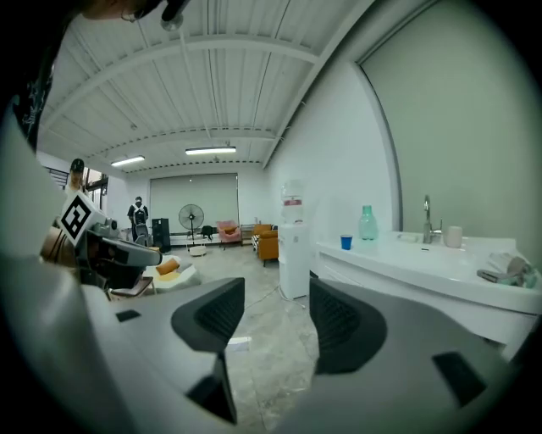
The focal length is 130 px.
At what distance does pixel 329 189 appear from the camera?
4.513 feet

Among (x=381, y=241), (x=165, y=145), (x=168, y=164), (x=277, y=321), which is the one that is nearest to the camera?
(x=381, y=241)

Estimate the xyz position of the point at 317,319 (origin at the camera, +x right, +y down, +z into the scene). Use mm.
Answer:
(34, 83, 83)

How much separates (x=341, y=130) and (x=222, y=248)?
3951mm

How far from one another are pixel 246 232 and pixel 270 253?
2057mm

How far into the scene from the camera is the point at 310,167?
1.75 meters

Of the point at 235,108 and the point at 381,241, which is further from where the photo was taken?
the point at 235,108

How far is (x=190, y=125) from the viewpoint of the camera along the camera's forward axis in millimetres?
2099

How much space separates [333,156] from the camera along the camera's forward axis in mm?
1264

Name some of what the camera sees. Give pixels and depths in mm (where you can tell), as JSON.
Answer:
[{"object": "small blue cup", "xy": [345, 242], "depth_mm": 626}, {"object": "metal faucet", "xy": [427, 219]}, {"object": "pale green bottle", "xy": [367, 223], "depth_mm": 763}, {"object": "white water dispenser", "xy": [293, 247]}]

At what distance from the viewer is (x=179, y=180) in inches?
155.67

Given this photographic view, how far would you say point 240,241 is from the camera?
4.11 m

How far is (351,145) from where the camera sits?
100.0cm

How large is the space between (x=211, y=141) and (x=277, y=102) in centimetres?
176.9

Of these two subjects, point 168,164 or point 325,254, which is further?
point 168,164

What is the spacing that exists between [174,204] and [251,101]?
4149 mm

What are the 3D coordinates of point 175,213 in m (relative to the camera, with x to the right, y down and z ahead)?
(-3.495, -0.072, 3.934)

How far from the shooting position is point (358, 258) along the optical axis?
1.550 feet
